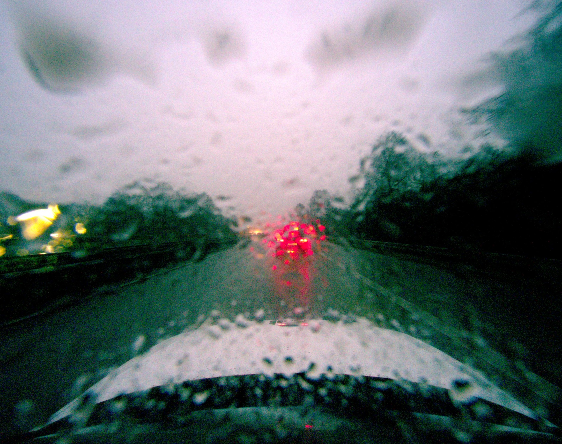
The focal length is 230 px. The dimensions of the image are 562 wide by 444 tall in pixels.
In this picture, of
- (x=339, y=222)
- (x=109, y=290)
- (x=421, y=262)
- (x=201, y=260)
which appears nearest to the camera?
(x=109, y=290)

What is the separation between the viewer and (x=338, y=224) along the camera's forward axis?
4710 cm

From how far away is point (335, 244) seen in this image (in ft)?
154

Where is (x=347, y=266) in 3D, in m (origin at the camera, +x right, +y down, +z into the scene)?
(2.83, 1.86, 9.78)

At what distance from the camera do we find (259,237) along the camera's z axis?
47996 mm

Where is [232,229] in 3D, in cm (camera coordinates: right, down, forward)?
(-972, 146, 4739)

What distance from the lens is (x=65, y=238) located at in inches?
293

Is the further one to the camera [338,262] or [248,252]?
[248,252]

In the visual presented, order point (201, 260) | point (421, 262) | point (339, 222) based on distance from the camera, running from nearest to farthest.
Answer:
point (421, 262)
point (201, 260)
point (339, 222)

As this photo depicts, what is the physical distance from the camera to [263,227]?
48.2 metres

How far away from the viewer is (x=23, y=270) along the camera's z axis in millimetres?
6011

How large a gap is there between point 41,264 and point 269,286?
6.21m

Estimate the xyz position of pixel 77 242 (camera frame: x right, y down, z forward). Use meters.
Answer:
(-6.78, 0.70, 7.97)

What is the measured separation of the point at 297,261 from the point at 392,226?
15.4 metres

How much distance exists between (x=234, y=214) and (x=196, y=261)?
1395 inches

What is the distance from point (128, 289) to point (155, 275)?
248cm

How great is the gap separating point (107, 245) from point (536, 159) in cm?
2827

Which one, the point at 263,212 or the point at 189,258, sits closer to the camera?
the point at 189,258

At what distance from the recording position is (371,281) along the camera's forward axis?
6959 millimetres

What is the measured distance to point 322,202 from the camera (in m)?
47.6

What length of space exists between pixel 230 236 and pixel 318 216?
18.3 metres

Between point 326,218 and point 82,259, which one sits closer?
point 82,259

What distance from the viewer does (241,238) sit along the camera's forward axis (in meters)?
47.6
